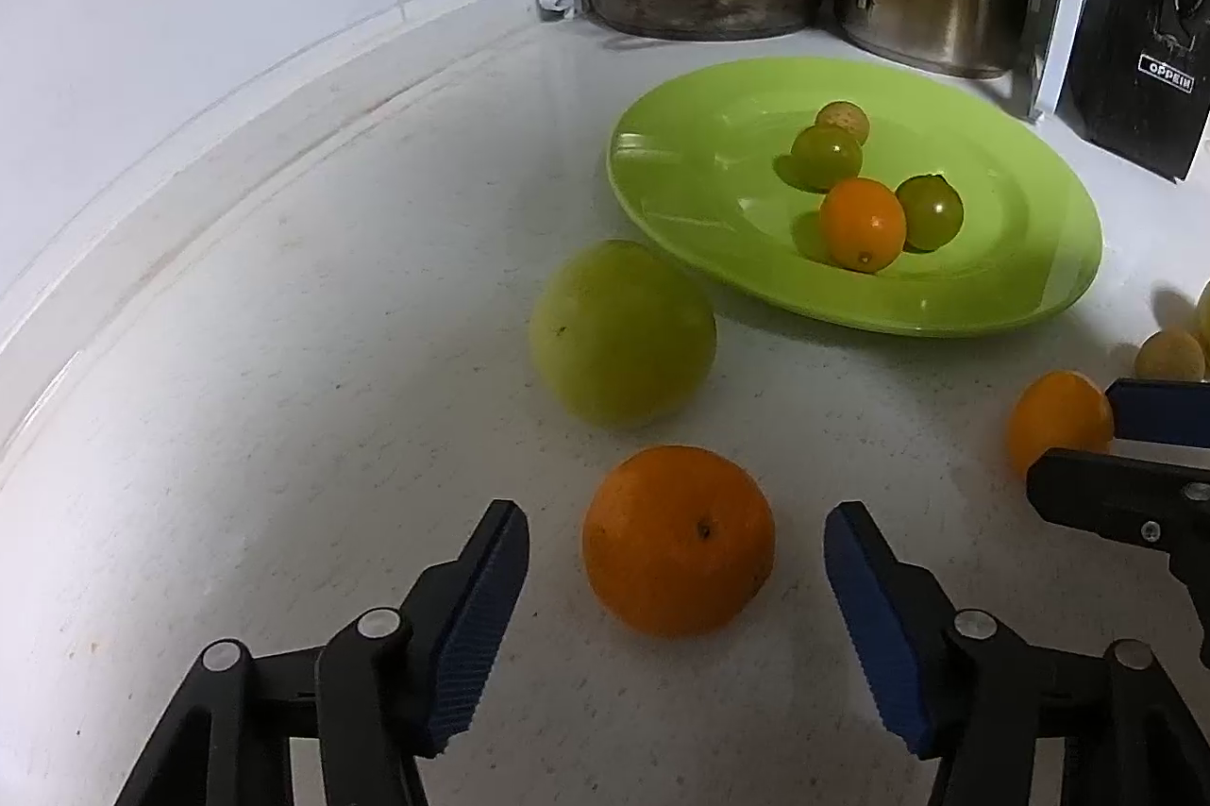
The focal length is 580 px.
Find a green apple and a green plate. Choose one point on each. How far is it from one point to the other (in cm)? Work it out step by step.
Green apple: at (622, 331), depth ~ 13.7 cm
Green plate: at (1014, 289), depth ~ 17.6 cm
Gap in the image plane ~ 13.1 cm
Depth gap = 17.6 - 13.7 = 3.9 cm
Total distance = sqrt(gap in the image plane**2 + depth gap**2) = sqrt(13.1**2 + 3.9**2) = 13.7 cm
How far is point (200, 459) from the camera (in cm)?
15.7
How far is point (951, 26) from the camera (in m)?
0.32
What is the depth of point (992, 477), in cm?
14.8
